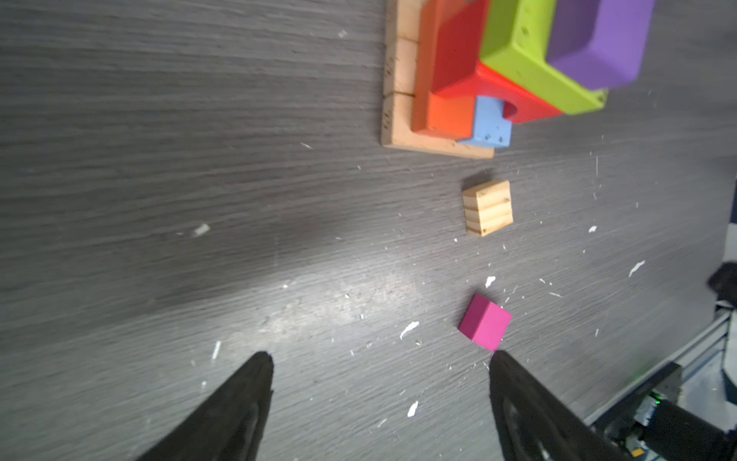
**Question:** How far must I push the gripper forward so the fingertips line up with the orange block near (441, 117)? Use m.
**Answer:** 0.076 m along the approach axis.

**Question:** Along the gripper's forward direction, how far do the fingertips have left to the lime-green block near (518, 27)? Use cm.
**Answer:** Approximately 4.1 cm.

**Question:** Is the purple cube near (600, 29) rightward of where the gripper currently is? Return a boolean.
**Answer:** true

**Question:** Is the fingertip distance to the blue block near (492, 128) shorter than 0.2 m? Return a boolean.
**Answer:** true

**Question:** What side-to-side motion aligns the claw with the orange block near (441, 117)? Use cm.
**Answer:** About 3.5 cm right.

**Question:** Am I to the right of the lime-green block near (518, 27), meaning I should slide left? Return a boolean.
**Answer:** false

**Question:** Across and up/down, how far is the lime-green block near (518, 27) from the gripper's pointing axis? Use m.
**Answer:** You'd move 0.049 m right and 0.103 m up.

